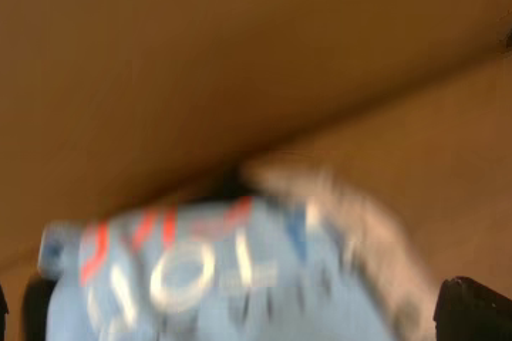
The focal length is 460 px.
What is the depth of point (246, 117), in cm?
42.7
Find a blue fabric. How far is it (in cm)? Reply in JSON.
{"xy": [215, 299], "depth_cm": 26.0}
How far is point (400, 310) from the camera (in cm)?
31.3
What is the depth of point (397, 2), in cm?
37.6
